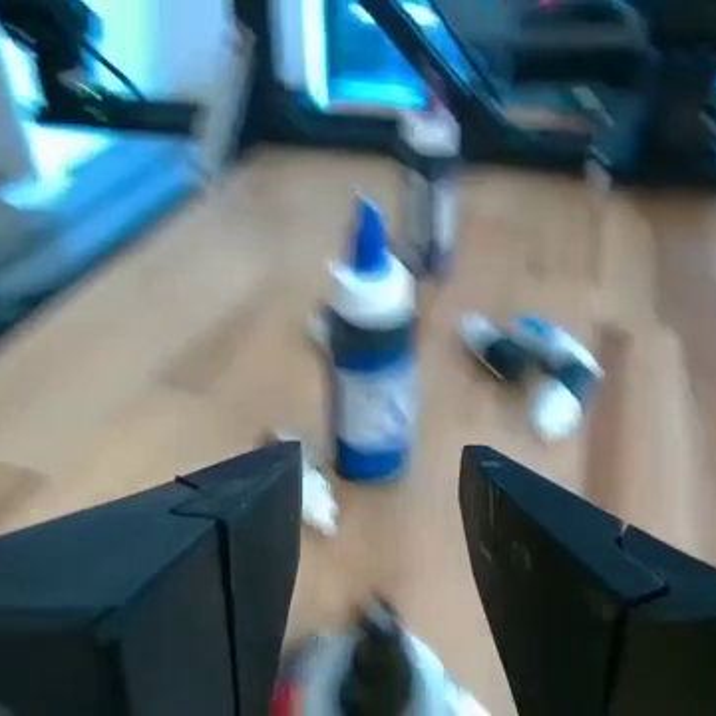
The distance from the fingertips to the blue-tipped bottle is 0.13 metres.
